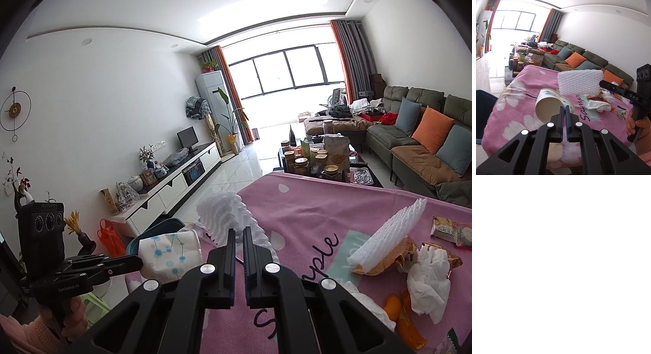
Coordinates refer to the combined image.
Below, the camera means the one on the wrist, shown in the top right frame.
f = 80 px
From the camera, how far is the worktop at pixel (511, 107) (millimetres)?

182 mm

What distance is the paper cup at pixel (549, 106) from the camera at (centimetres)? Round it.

13 cm

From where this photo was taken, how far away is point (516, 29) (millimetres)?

3172 mm

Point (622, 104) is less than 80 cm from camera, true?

Yes

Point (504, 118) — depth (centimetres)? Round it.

15 cm

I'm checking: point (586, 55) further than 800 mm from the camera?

Yes

